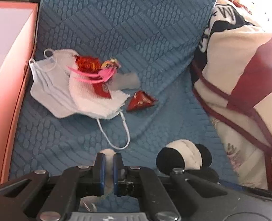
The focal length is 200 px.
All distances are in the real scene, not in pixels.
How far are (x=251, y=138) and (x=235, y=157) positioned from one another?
0.054 m

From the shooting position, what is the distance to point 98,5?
0.327 metres

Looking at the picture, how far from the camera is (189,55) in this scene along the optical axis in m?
0.450

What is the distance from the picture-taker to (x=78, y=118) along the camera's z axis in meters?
0.295

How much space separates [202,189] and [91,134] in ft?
0.727

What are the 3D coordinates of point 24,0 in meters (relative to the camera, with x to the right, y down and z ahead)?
(-0.204, -0.211, 0.292)

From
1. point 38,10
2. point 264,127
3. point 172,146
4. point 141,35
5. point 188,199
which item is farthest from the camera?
point 141,35

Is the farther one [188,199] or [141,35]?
[141,35]

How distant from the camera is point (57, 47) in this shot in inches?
14.00

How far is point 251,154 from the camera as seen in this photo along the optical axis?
0.323 meters

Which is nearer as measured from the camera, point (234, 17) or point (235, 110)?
point (235, 110)

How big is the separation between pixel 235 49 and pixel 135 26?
20.6 cm

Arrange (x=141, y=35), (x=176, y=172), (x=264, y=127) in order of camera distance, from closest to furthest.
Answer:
1. (x=176, y=172)
2. (x=264, y=127)
3. (x=141, y=35)

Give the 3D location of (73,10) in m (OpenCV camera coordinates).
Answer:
(-0.107, -0.184, 0.318)

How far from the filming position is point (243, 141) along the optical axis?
0.347 m

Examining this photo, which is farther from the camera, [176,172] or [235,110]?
[235,110]

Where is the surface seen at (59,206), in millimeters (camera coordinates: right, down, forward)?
(-26, 35, 62)

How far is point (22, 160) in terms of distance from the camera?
0.706 ft

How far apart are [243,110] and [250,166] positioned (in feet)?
0.340

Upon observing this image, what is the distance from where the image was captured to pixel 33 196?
0.068 metres

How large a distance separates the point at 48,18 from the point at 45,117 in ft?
0.614

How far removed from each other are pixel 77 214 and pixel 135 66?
0.379 m

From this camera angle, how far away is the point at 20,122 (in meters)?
0.253
